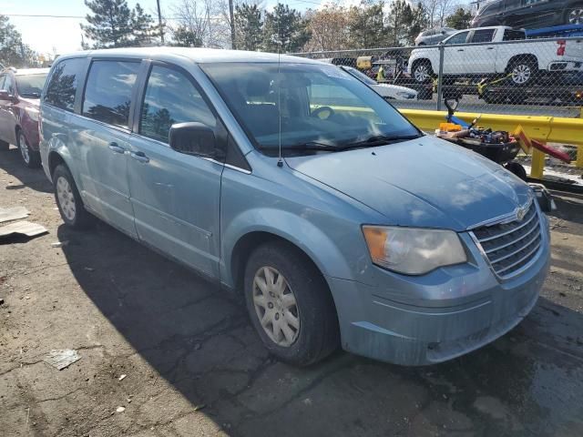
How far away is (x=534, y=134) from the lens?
623 cm

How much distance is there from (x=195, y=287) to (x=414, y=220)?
2.20 metres

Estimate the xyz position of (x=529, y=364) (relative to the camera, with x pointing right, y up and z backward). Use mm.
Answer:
(1413, -867, -2807)

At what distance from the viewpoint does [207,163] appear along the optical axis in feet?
9.98

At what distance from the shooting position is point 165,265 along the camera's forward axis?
14.3 ft

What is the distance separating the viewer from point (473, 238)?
2357mm

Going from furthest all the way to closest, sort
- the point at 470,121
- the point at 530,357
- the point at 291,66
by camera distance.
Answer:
the point at 470,121 > the point at 291,66 > the point at 530,357

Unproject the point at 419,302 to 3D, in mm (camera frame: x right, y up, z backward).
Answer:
(602, -396, -2227)

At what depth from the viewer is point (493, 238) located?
2445 millimetres

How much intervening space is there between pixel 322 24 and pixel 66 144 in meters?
43.2

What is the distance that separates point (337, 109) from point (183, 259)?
1.60 metres

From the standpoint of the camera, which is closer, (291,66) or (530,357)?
(530,357)

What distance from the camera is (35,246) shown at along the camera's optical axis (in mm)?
4879

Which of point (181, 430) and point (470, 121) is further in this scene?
point (470, 121)

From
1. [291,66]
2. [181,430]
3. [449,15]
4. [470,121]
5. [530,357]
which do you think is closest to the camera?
[181,430]

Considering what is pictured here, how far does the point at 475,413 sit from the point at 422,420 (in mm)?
283

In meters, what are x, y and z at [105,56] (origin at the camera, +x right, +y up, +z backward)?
(-1.69, 1.47, -4.30)

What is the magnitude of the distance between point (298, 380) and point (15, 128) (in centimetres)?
837

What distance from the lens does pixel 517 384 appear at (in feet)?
8.66

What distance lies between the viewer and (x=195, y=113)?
3.17 m

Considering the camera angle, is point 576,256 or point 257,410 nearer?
point 257,410

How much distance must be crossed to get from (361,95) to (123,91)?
6.44 ft

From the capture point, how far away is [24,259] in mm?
4551
